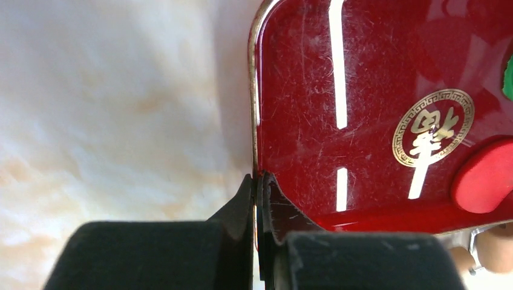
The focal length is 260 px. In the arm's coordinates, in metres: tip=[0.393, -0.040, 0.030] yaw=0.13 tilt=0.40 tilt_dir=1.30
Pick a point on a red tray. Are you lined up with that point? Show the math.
Red tray: pixel (376, 72)
Spot straight below the gripper: (257, 167)
Offset right in the picture ~ 0.064 m
Offset up in the picture ~ 0.056 m
Picture right, in the arm's axes = (cos(yaw), sin(yaw)) = (cos(0.13), sin(0.13)) = (0.992, 0.130)
Picture up, in the arm's axes = (-sin(yaw), cos(yaw)) = (-0.130, 0.992)
Move = offset right * picture right + offset up * picture up = 0.064 * (0.992, 0.130) + 0.056 * (-0.130, 0.992) = (0.056, 0.064) m
New position = tip + move = (0.393, -0.040) + (0.056, 0.064) = (0.449, 0.024) m
Distance to move = sqrt(0.056**2 + 0.064**2) = 0.085 m
Lined up (within 0.02 m)? 0.085 >= 0.02, so no
